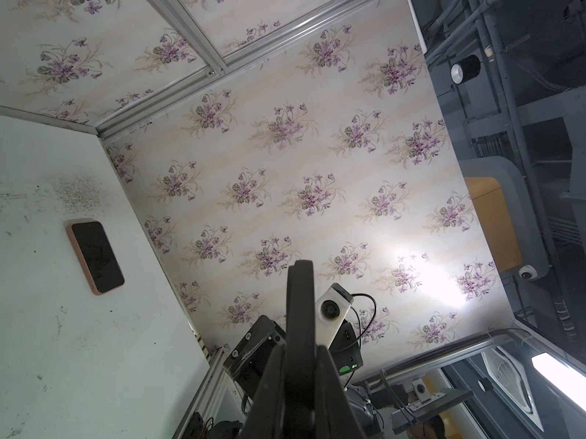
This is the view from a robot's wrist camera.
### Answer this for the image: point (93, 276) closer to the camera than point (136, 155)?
yep

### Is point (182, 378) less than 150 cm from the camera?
yep

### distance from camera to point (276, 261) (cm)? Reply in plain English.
Point (276, 261) is at a depth of 81.6 cm.

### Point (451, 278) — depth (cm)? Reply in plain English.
From where the picture was taken, point (451, 278) is about 78.7 cm away.

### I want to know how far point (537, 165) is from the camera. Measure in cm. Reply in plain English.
The distance between the lens and point (537, 165) is 203.1 cm.

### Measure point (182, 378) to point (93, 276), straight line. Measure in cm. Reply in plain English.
The Euclidean distance from point (182, 378) to point (93, 276) measures 33.0 cm.

